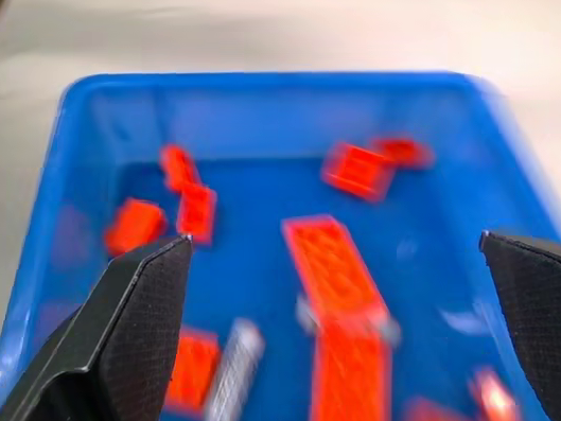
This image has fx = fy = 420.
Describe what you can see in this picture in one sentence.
A blurry view between two black gripper fingers shows a blue bin holding several red-orange blocks and a grey cylindrical object.

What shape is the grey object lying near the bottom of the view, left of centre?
It is long and roughly cylindrical.

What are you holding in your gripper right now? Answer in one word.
Nothing

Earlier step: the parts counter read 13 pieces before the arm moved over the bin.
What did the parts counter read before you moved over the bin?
13 pieces

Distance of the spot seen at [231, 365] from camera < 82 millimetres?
No

